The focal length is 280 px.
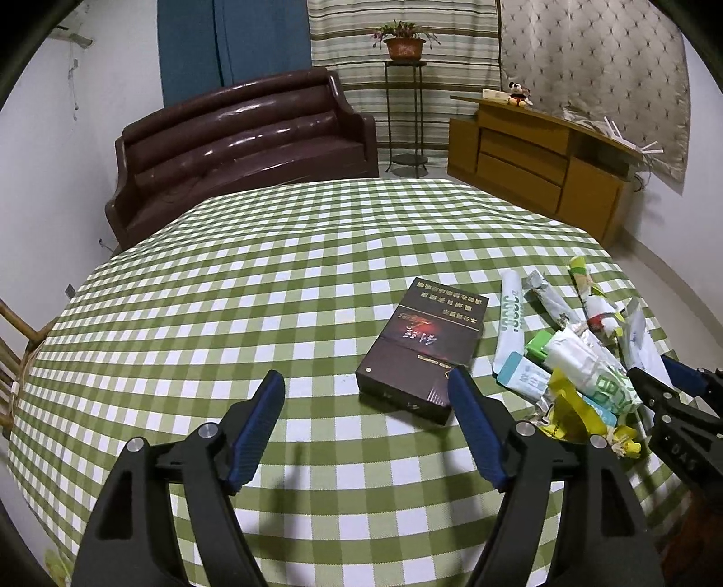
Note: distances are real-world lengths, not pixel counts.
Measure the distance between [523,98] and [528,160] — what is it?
0.488m

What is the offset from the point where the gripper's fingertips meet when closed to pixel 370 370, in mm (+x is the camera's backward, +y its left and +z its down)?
(-11, -3, 0)

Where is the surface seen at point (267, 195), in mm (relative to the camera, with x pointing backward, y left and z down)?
(-431, 166, -186)

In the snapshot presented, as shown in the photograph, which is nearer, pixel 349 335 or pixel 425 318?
pixel 425 318

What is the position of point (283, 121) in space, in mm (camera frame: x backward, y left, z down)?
(-1661, 597, -1347)

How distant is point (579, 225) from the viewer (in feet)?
3.550

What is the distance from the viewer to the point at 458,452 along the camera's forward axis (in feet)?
0.408

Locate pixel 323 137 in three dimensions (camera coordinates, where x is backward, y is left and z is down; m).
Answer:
(-1.733, 0.295, -1.202)

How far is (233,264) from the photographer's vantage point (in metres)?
0.263

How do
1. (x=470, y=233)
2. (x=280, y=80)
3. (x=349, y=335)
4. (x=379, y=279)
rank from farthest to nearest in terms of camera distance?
(x=280, y=80) > (x=470, y=233) > (x=379, y=279) > (x=349, y=335)

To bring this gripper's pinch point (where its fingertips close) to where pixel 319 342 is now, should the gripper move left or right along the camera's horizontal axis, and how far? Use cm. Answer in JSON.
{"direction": "left", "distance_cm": 3.0}

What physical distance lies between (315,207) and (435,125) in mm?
1935

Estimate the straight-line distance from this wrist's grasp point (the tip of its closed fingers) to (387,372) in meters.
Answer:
0.015

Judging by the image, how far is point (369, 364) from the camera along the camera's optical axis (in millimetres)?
145

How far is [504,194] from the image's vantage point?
58.44 inches

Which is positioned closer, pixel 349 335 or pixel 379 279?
pixel 349 335

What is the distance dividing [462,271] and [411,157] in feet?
6.528

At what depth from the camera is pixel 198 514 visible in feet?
0.131

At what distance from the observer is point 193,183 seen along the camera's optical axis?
1336mm

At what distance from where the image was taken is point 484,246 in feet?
0.799

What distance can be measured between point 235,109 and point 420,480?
2.203 metres

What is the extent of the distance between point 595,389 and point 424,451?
0.103 m

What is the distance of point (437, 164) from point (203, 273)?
2.145 metres

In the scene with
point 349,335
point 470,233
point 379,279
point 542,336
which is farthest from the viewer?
point 470,233

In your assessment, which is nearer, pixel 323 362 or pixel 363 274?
pixel 323 362

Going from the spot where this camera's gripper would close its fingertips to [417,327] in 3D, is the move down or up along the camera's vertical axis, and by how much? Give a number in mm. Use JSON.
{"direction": "up", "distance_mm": 21}

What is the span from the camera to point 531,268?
0.715ft
